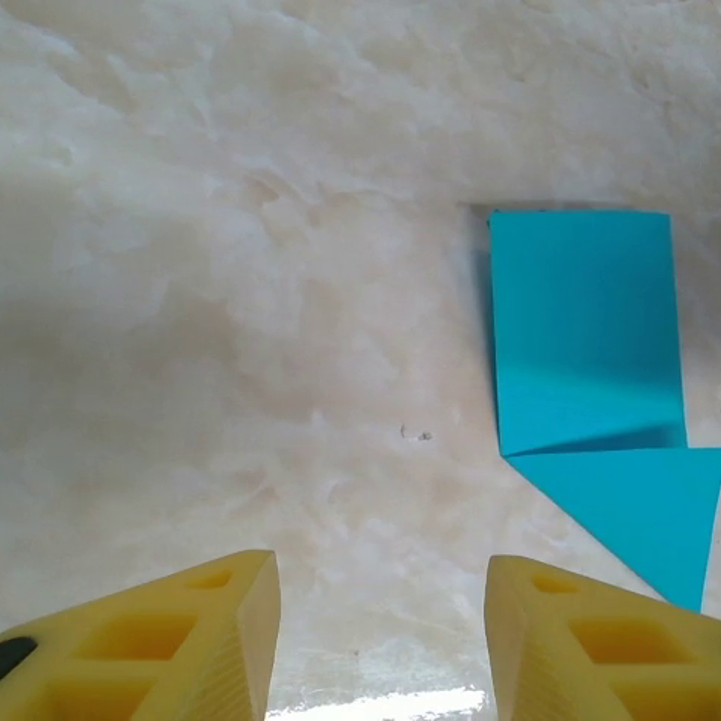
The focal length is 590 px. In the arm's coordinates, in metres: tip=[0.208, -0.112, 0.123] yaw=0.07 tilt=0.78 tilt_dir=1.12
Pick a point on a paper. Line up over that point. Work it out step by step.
Paper: pixel (585, 278)
Spot straight below the gripper: (229, 529)
Error right in the picture ~ 0.144 m
Error up in the picture ~ 0.104 m
Picture right, in the arm's axes = (cos(yaw), sin(yaw)) = (cos(0.07), sin(0.07)) = (0.998, 0.070)
Picture up, in the arm's axes = (-sin(yaw), cos(yaw)) = (-0.070, 0.998)
Move = error right * picture right + error up * picture up = 0.144 * (0.998, 0.070) + 0.104 * (-0.070, 0.998) = (0.136, 0.114) m
New position = tip + move = (0.208, -0.112) + (0.136, 0.114) = (0.344, 0.002) m
Distance to move = sqrt(0.136**2 + 0.114**2) = 0.177 m
Already lined up (within 0.02 m)? 0.177 >= 0.02, so no
